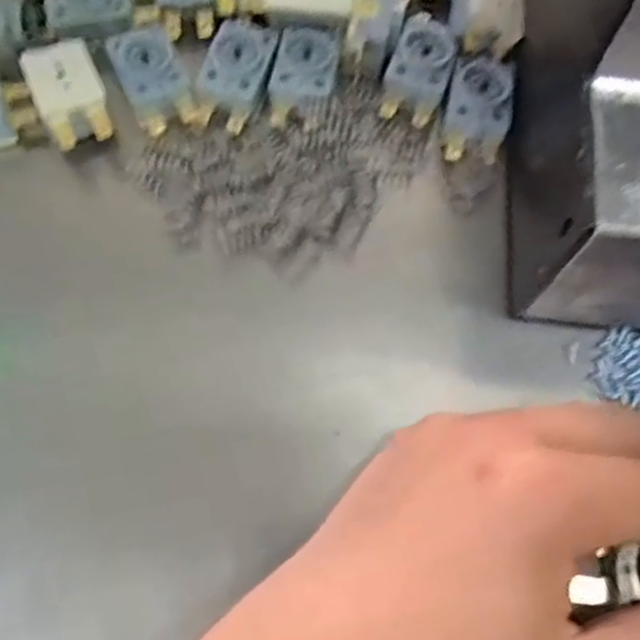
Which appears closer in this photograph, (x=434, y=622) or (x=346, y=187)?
(x=434, y=622)

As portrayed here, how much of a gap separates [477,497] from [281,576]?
0.07 m

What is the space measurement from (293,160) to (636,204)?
0.14 m

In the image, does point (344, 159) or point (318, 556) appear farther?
point (344, 159)

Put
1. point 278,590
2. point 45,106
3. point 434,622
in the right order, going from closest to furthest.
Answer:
point 434,622
point 278,590
point 45,106

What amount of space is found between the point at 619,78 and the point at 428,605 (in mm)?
168

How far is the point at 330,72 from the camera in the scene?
289 millimetres

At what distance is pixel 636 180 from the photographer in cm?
20.1

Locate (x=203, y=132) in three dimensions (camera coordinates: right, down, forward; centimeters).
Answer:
(-5.0, -8.1, 29.1)

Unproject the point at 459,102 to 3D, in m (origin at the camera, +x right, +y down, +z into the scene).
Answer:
(0.059, -0.093, 0.287)

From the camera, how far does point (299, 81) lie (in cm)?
28.8

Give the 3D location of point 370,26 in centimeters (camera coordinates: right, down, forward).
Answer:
(2.1, -12.5, 28.6)

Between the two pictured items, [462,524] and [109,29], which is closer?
[462,524]

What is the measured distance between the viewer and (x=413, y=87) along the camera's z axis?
0.29m

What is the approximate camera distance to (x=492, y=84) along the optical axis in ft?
0.94

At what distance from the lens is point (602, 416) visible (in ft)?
0.65

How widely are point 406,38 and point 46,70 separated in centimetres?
15.2

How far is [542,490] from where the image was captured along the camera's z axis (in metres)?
0.17

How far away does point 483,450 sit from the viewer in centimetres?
18.3

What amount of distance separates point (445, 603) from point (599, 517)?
0.04 meters

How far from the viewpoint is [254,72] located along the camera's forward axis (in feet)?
0.95

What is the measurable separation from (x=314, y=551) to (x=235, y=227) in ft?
0.42

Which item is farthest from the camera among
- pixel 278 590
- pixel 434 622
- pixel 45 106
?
pixel 45 106
